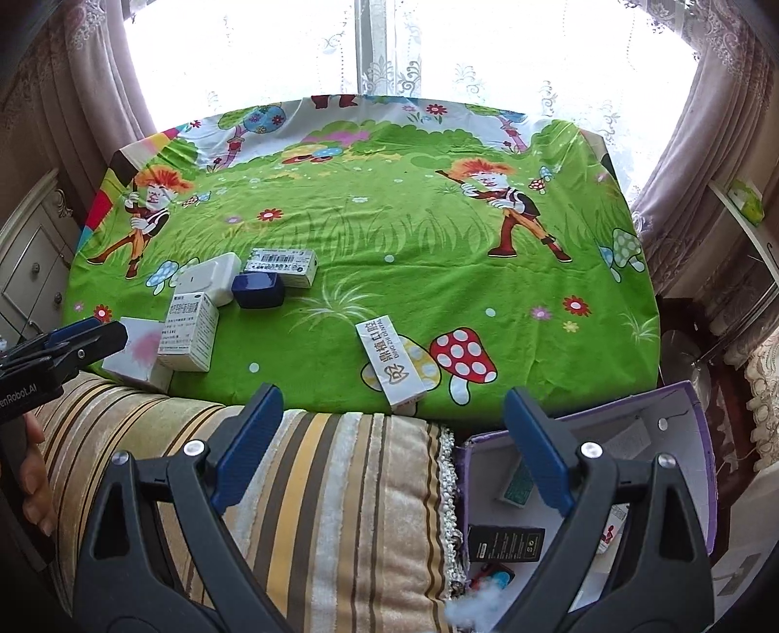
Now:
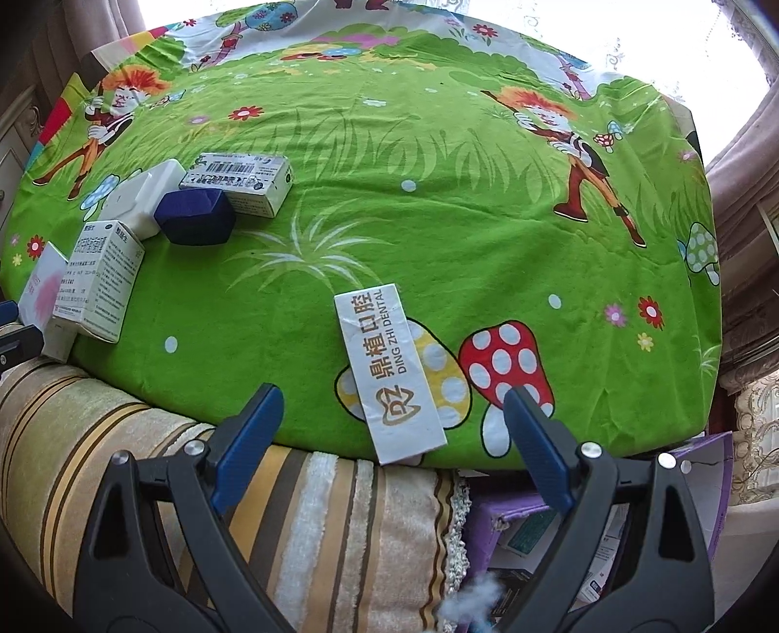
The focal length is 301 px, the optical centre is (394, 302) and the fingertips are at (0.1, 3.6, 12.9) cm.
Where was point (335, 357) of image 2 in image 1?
[359, 359]
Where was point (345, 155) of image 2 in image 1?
[347, 243]
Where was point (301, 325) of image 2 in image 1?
[337, 345]
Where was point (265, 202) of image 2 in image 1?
[305, 279]
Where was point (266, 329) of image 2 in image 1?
[316, 350]
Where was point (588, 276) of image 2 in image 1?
[517, 292]
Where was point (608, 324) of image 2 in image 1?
[534, 320]
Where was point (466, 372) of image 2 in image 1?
[435, 359]
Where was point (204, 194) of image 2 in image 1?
[266, 275]
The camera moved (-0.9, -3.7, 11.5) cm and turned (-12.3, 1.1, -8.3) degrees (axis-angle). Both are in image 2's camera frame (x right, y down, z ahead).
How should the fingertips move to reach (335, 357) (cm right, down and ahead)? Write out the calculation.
Match in image 1: (359, 359)
Lens distortion: small
With the camera's turn undone = (359, 359) rotated by (12.3, -1.1, 8.3) degrees = (351, 288)
Disparity in y = 288 − 357 = -69 px
Pixels from centre = 288 − 302 = -14 px
Depth = (focal length × move down − pixels from centre × move ahead) / disparity = (301 × (-3.7) − (-14) × 11.5) / (-69) = (-1113.7 − (-161)) / (-69) = -952.7 / (-69) = 13.8 cm
Right of the camera = (x − centre x) × depth / focal length = (335 − 394) × 13.8 / 301 = -2.7 cm
Down from the camera = (y − centre y) × depth / focal length = (357 − 302) × 13.8 / 301 = 2.5 cm
From the fingertips = (right, down, depth) − fingertips = (-2.7, 2.5, 13.8) − (0.1, 3.6, 12.9) = (-2.8, -1.1, 0.9) cm
Is that point where the fingertips would close? maybe
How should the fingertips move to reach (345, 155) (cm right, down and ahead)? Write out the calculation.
Match in image 1: (347, 243)
Lens distortion: small
With the camera's turn undone = (347, 243) rotated by (12.3, -1.1, 8.3) degrees = (352, 164)
Disparity in y = 164 − 155 = 9 px, too small to triangulate
Depth by eye ≈ 20.1 cm
Right of the camera ≈ -3.6 cm
Down from the camera ≈ -10.8 cm
From the fingertips = (right, down, depth) − fingertips = (-3.6, -10.8, 20.1) − (0.1, 3.6, 12.9) = (-3.7, -14.4, 7.2) cm
Is that point where the fingertips would close? no
